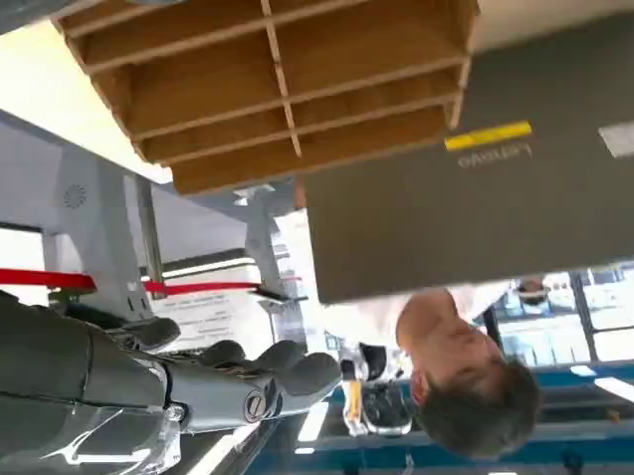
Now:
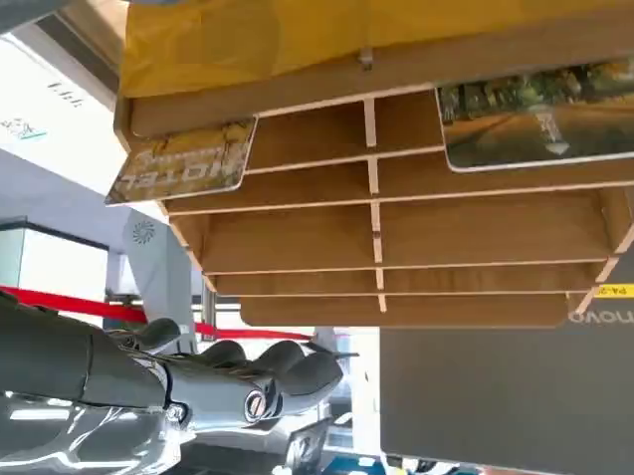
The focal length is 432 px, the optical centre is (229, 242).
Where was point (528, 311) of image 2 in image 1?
[415, 128]
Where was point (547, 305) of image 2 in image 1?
[429, 119]
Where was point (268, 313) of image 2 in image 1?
[199, 177]
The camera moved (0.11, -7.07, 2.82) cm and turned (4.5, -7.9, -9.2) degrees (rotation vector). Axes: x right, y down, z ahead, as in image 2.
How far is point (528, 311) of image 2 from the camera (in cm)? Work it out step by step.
Match in image 1: (415, 128)
Lens distortion: small
Without the rotation = (415, 128) rotated by (-4.5, 7.9, 9.2) degrees = (501, 194)
Parallax in y = 194 − 311 = -117 px
Pixels from centre = 194 − 242 = -48 px
Depth = (focal length × move down − pixels from centre × move ahead) ÷ parallax = (432 × (-7.07) − (-48) × 2.82) ÷ (-117) = (-3054.24 − (-135.36)) ÷ (-117) = -2918.88 ÷ (-117) = 24.9 cm
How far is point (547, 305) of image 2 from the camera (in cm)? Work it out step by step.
Match in image 1: (429, 119)
Lens distortion: small
Without the rotation = (429, 119) rotated by (-4.5, 7.9, 9.2) degrees = (518, 187)
Parallax in y = 187 − 305 = -118 px
Pixels from centre = 187 − 242 = -55 px
Depth = (focal length × move down − pixels from centre × move ahead) ÷ parallax = (432 × (-7.07) − (-55) × 2.82) ÷ (-118) = (-3054.24 − (-155.1)) ÷ (-118) = -2899.14 ÷ (-118) = 24.6 cm
